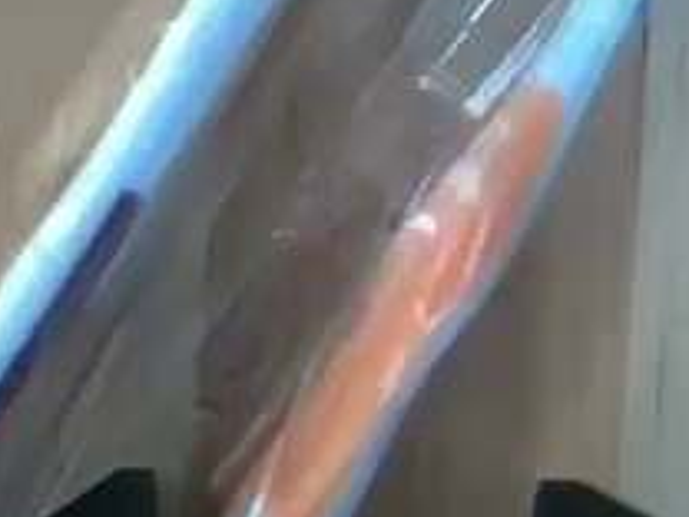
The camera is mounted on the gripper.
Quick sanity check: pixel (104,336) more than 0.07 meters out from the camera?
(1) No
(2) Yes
(2) Yes
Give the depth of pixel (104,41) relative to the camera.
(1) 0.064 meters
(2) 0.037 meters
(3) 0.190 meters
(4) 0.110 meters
(4) 0.110 meters
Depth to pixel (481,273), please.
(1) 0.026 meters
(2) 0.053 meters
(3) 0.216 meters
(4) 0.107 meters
(4) 0.107 meters
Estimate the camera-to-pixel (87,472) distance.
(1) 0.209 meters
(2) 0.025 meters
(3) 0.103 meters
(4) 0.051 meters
(3) 0.103 meters
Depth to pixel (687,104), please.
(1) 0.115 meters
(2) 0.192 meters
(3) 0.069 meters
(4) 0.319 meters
(1) 0.115 meters
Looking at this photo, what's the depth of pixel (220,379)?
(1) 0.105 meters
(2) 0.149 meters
(1) 0.105 meters
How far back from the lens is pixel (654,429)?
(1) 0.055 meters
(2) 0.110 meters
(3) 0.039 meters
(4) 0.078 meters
(2) 0.110 meters
